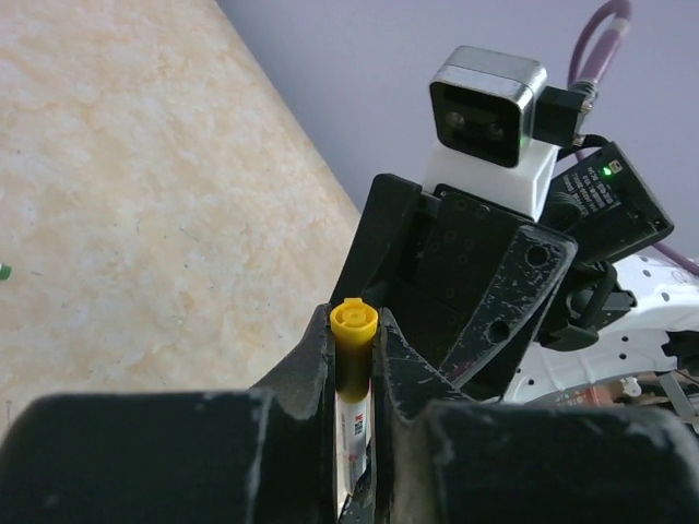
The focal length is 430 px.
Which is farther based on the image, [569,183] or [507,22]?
[507,22]

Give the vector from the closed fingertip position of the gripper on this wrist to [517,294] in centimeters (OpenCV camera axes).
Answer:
(6.3, -0.7, 1.9)

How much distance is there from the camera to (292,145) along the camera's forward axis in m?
0.707

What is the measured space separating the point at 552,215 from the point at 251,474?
0.779 feet

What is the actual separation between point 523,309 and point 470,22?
640mm

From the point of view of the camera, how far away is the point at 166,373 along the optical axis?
0.370 meters

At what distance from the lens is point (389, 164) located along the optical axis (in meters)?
0.796

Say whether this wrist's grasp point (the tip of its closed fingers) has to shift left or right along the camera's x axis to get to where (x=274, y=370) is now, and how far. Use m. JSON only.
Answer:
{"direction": "left", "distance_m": 0.018}

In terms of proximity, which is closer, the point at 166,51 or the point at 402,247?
the point at 402,247

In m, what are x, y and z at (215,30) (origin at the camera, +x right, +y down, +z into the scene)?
(-0.224, -0.373, 0.678)

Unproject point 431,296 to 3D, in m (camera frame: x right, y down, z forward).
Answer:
(0.036, 0.016, 0.202)

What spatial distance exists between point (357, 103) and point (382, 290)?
2.097ft

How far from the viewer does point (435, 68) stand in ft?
2.304

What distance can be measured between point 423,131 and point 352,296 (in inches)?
24.58

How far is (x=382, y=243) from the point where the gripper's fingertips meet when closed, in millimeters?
54

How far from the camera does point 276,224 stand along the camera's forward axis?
58.3cm

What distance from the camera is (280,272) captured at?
21.51 inches

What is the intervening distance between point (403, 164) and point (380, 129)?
75 millimetres

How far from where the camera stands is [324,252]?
0.646 m

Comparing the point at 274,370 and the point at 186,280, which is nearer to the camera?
the point at 274,370

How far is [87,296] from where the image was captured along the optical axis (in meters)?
0.346

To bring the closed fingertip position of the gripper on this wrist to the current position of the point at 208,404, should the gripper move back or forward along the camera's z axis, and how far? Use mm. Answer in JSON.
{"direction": "back", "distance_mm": 114}

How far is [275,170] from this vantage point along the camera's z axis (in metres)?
0.639

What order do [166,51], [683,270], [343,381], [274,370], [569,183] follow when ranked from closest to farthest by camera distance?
1. [274,370]
2. [343,381]
3. [569,183]
4. [683,270]
5. [166,51]

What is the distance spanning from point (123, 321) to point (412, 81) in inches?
23.13

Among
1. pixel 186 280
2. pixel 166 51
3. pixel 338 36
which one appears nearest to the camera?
pixel 186 280

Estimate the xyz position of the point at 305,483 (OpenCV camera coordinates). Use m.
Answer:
(-0.007, 0.031, 0.060)
